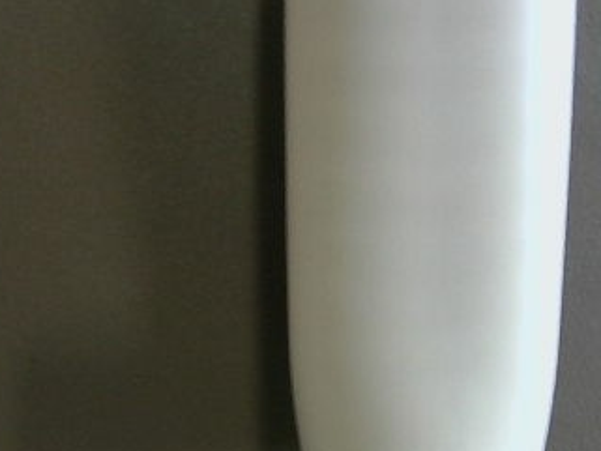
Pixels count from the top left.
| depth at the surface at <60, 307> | 0.18 m |
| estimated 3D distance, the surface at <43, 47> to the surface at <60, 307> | 0.05 m |
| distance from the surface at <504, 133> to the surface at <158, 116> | 0.08 m |
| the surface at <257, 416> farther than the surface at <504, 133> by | 0.06 m |
